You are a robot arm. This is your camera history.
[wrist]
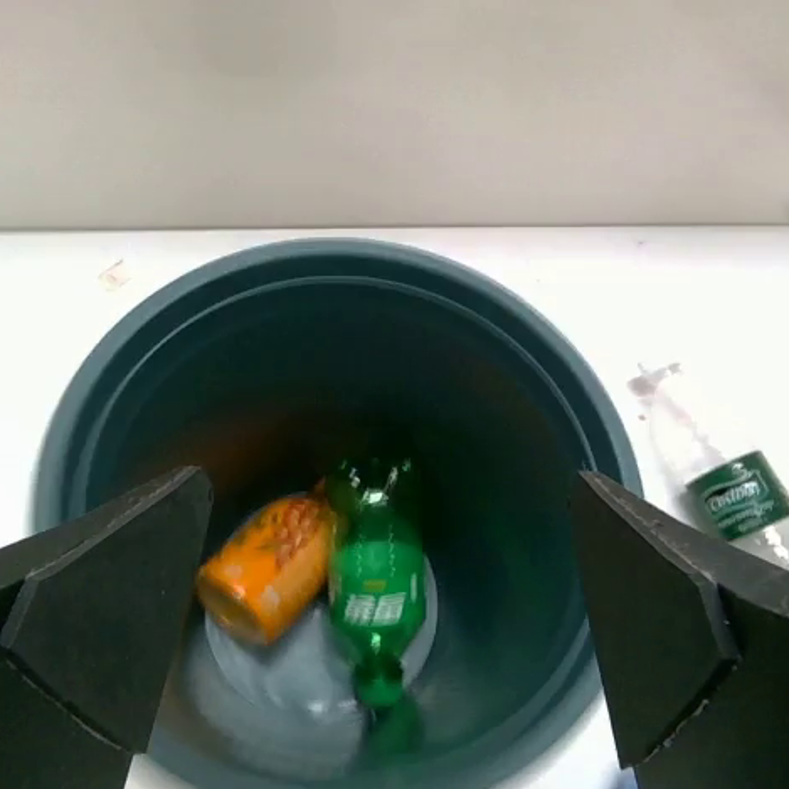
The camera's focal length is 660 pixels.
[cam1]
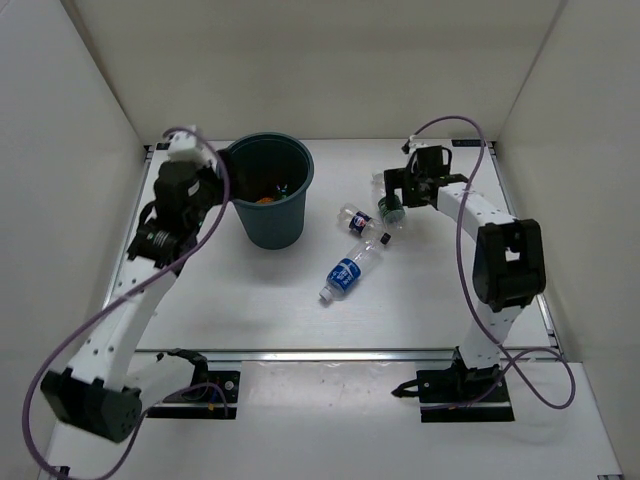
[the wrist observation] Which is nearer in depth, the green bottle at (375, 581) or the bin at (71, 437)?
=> the bin
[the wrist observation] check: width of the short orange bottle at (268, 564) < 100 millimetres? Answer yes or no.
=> yes
